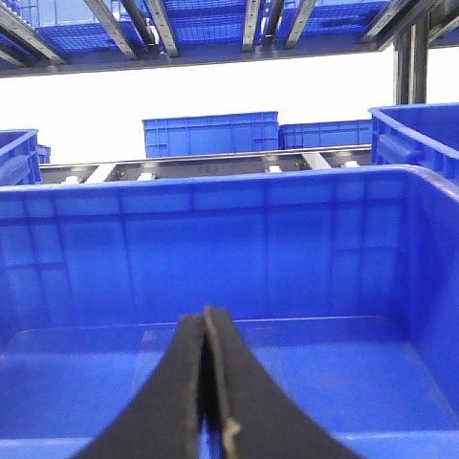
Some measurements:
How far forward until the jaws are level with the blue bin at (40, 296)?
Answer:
About 33.5 cm.
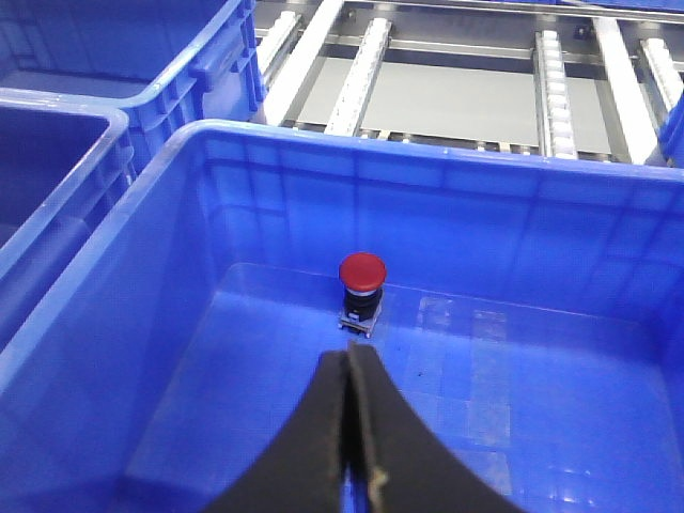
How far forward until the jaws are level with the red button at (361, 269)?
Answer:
About 29.5 cm.
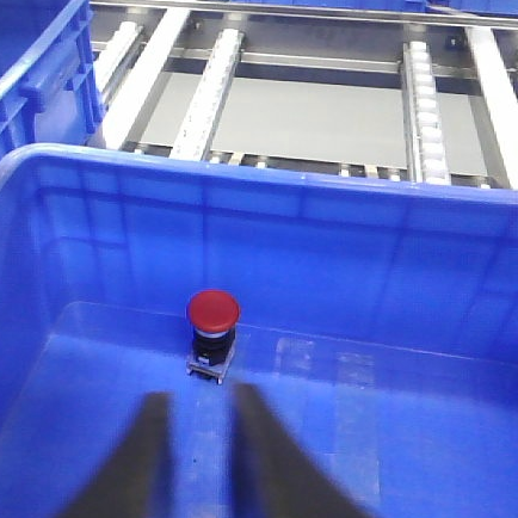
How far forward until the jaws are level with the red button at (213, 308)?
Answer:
About 29.5 cm.
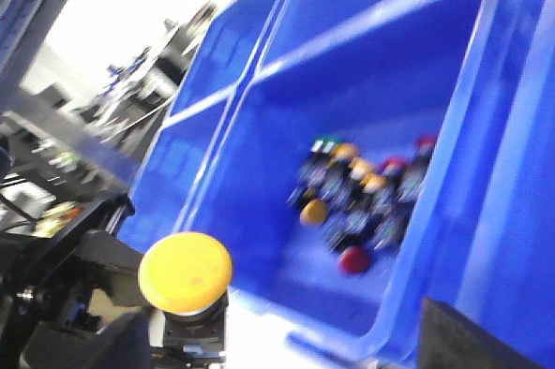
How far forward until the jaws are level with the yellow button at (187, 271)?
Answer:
About 7.0 cm.
